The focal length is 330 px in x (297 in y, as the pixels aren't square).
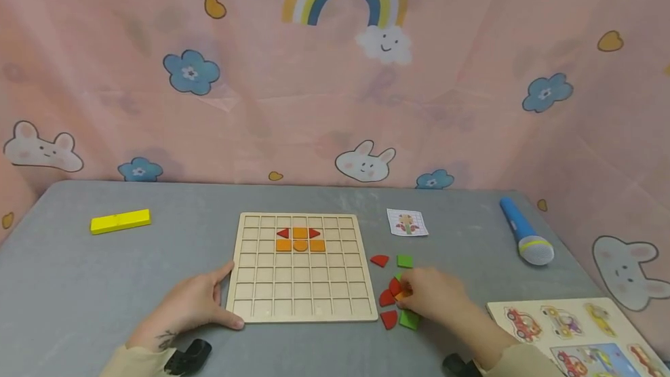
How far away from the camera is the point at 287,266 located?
1.793 ft

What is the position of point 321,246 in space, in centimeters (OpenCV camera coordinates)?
(-2.4, 11.3, 58.5)

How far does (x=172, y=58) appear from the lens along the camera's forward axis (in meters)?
0.479

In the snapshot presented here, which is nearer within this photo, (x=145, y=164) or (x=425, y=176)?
(x=145, y=164)

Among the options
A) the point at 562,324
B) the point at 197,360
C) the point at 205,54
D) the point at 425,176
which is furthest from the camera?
the point at 425,176

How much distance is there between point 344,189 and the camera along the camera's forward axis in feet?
2.353

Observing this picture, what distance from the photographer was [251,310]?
0.483 m

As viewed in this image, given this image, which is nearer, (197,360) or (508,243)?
(197,360)

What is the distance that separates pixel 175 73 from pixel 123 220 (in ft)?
0.965

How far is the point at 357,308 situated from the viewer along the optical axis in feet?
1.674

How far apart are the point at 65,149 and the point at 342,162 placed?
1.741 ft

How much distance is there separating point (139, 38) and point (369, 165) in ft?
1.556

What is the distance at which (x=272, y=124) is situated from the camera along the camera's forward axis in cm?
59.6

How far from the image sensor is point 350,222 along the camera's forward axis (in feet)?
2.098

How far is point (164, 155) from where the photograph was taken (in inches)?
24.43

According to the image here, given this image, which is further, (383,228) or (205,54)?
(383,228)

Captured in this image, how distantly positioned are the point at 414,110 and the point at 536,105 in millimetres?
223

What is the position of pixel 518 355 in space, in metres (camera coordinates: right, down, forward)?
(0.195, 0.197, 0.371)

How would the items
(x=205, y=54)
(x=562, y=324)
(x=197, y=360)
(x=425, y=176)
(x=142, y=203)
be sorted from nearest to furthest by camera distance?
1. (x=197, y=360)
2. (x=205, y=54)
3. (x=562, y=324)
4. (x=142, y=203)
5. (x=425, y=176)

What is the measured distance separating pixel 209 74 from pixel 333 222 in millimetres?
359

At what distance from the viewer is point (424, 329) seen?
0.495m

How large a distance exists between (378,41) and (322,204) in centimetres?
34.3

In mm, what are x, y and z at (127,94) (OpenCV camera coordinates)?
(-341, -172, 513)
